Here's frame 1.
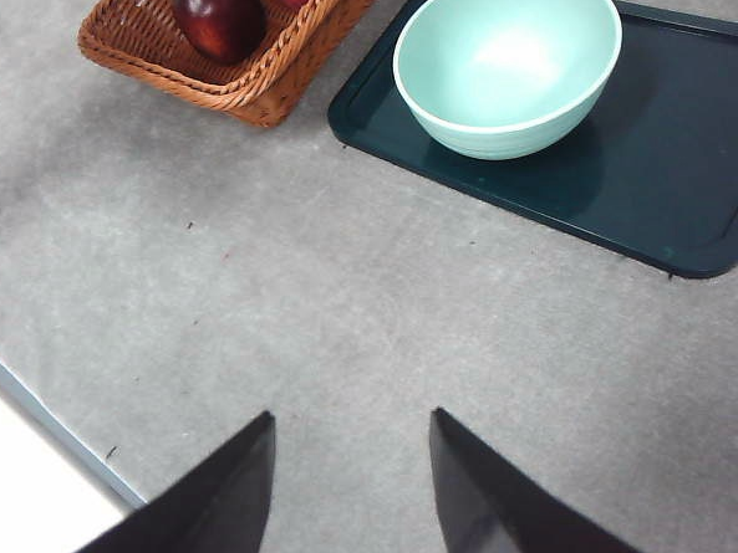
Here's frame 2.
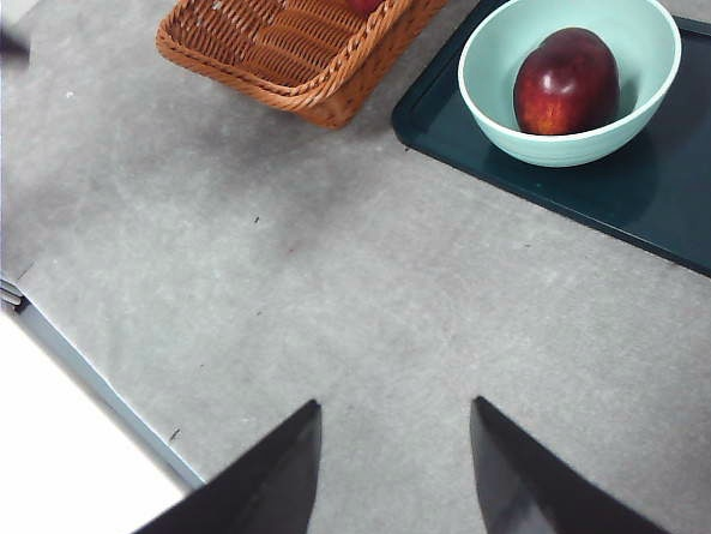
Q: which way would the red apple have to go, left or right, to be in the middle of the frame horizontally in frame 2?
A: left
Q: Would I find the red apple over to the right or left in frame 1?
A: left
